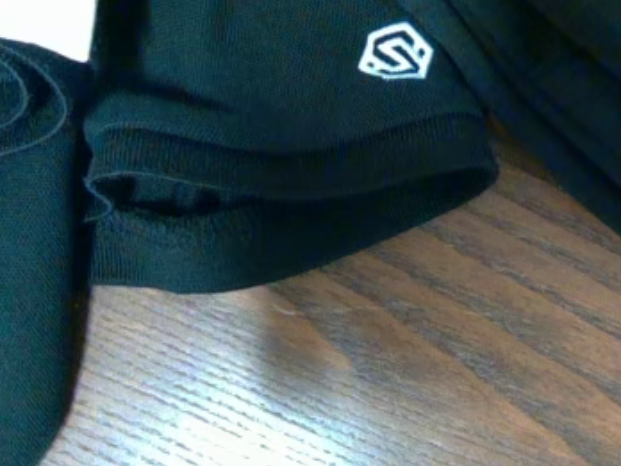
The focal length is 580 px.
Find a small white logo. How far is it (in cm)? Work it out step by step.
Position in the image: (398, 52)
Endpoints: (368, 42), (431, 63)
Apparent span = sqrt((431 - 368)**2 + (63 - 42)**2) = 66 px
Real span ~ 1.7 cm
Depth = focal length * real span / apparent span = 580 * 1.7 / 66 = 14.9 cm
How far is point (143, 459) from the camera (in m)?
0.168
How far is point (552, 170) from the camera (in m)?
0.160
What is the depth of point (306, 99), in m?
0.147
